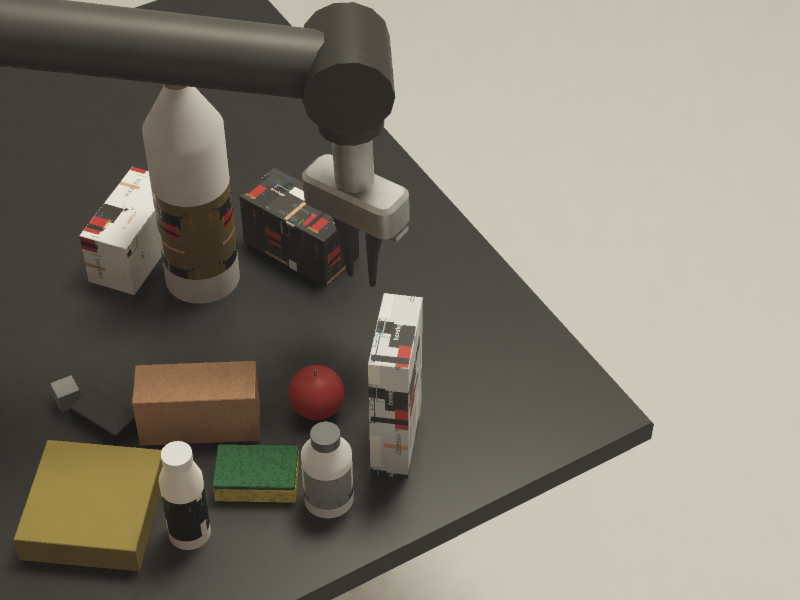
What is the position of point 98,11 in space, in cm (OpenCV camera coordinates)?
(-27.9, -26.7, 144.6)

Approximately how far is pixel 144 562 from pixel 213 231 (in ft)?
1.272

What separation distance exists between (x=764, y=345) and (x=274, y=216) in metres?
1.243

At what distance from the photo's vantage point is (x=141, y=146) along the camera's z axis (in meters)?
2.026

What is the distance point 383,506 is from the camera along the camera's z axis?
163.2 cm

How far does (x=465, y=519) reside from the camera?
1626mm

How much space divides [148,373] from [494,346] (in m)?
0.396

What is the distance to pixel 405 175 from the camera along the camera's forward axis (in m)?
1.987

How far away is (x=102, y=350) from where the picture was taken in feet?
5.848

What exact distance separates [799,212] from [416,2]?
0.998m

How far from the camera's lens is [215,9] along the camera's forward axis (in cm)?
223.1

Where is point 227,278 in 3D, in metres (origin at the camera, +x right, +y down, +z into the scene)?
(-0.201, -0.025, 1.825)

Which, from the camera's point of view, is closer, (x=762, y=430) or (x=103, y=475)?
(x=103, y=475)

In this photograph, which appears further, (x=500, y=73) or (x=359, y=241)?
(x=500, y=73)

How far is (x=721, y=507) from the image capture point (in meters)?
2.527

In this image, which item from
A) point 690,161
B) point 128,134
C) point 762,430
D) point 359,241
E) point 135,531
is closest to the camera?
point 135,531

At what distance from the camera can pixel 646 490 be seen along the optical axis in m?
2.550
